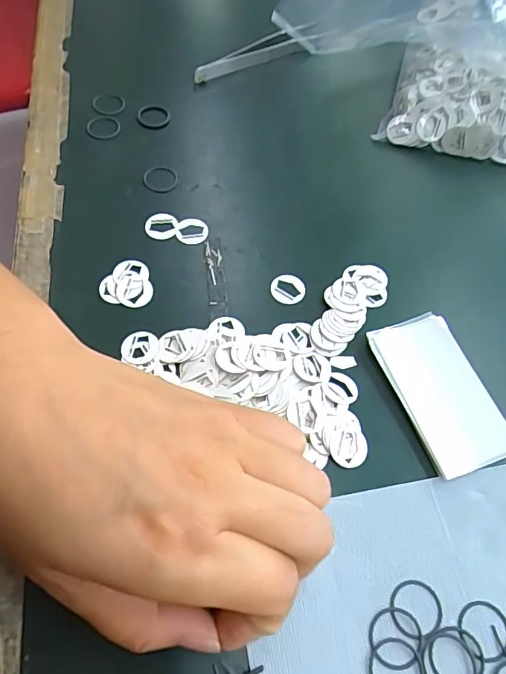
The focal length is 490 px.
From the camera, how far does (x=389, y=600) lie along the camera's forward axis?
0.641 ft

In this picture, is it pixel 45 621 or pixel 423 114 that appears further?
pixel 423 114

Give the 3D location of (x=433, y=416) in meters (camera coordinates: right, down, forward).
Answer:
(0.085, 0.038, 0.232)

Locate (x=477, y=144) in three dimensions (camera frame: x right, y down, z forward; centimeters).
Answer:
(14.4, -12.3, 31.6)

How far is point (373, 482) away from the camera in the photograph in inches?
8.57

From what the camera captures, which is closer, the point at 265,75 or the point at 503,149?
the point at 503,149

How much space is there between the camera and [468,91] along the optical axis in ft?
1.03

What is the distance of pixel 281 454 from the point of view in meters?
0.18

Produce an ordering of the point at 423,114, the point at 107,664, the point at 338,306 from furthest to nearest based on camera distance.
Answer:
the point at 423,114 → the point at 338,306 → the point at 107,664

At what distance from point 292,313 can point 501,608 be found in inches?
6.13

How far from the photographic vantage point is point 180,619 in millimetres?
165

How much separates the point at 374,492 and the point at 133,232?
0.18m

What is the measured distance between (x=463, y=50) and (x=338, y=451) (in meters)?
0.28

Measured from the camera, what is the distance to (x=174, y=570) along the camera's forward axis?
0.448ft

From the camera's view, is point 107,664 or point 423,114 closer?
point 107,664

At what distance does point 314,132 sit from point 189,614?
320 mm

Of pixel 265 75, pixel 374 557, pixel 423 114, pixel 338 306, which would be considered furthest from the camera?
pixel 265 75

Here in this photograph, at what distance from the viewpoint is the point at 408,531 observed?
20.9 centimetres

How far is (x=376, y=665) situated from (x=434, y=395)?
0.12 meters

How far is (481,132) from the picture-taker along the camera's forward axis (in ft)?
1.02

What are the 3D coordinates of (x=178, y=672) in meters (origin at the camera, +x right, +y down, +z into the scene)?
(-0.027, 0.122, 0.180)

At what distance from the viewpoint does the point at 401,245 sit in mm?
393

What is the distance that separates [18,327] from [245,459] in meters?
0.09
